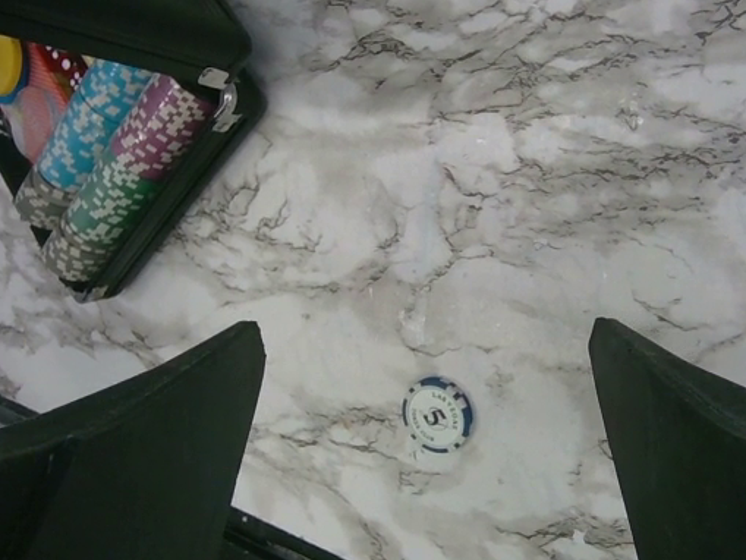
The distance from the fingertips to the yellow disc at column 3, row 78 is forty-one centimetres.
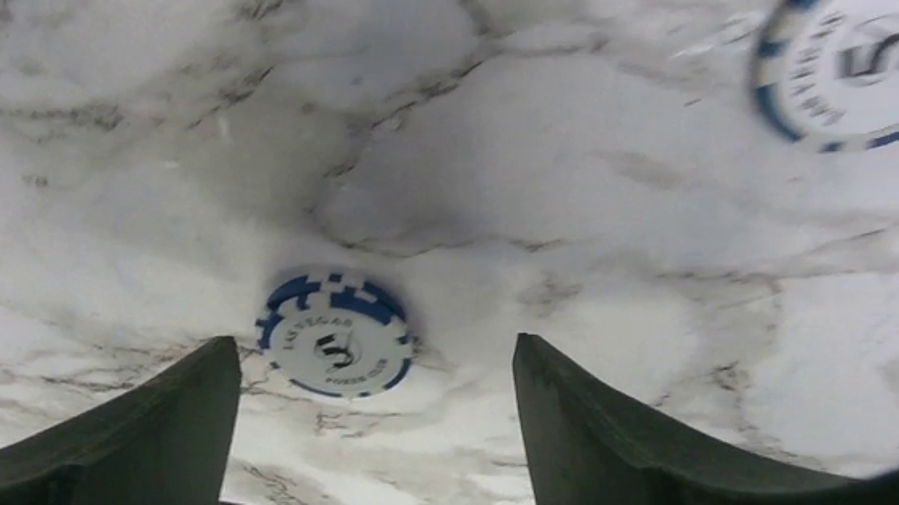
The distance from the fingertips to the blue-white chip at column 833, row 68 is eleven centimetres.
